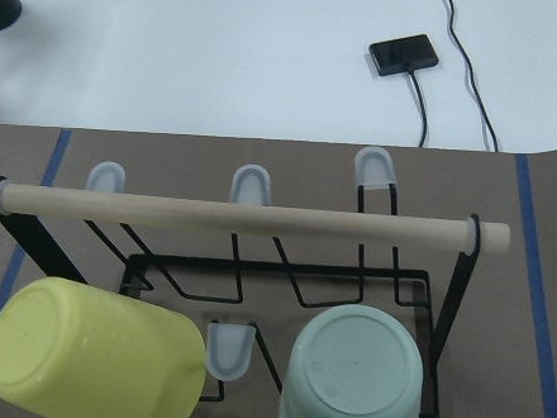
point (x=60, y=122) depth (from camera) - 72.1 cm
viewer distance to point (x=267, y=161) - 52.4 cm
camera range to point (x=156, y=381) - 27.4 cm
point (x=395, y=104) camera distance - 69.7 cm
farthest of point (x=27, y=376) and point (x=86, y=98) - point (x=86, y=98)
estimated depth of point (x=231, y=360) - 25.9 cm
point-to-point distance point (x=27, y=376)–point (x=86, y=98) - 54.1 cm
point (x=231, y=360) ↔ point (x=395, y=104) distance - 50.4 cm
